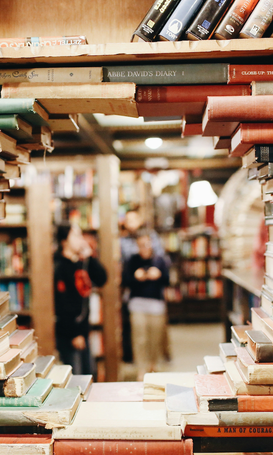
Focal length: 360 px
### Estimate the distance that separates the white book located at column 119, row 422 and the pink book cover located at column 116, row 391.
a. 125 millimeters
b. 43 millimeters
c. 73 millimeters
a

### Measure longest side of the white book located at column 119, row 422.
a. 209 millimeters
b. 84 millimeters
c. 329 millimeters
d. 132 millimeters
a

### How long would the green book located at column 167, row 73 be if I held it up to a ruler?
a. 108 millimeters
b. 216 millimeters
b

### From the image, estimate how long the red book located at column 181, row 98 really is.
a. 116 millimeters
b. 202 millimeters
b

